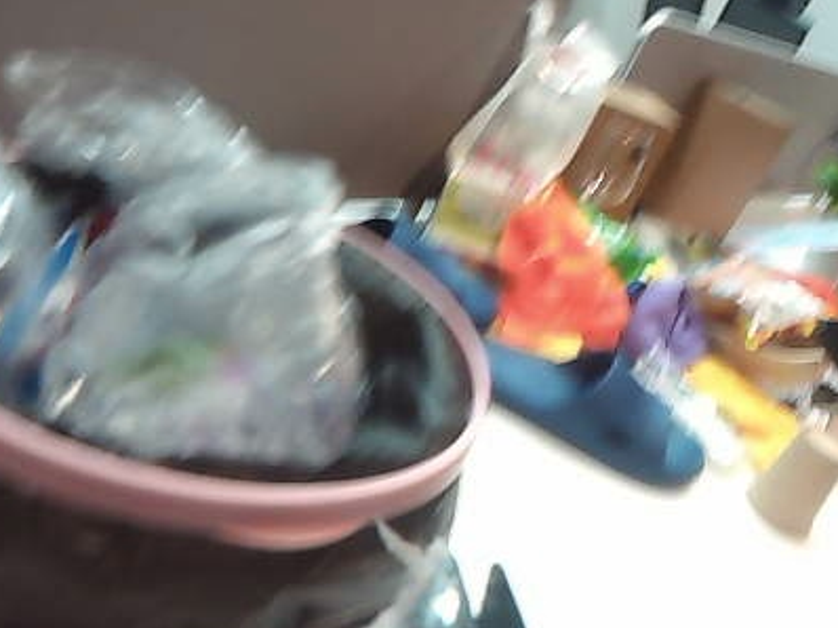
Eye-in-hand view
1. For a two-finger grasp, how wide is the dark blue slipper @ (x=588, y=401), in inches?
~3.7 inches.
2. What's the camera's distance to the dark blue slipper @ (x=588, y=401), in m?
~0.900 meters.
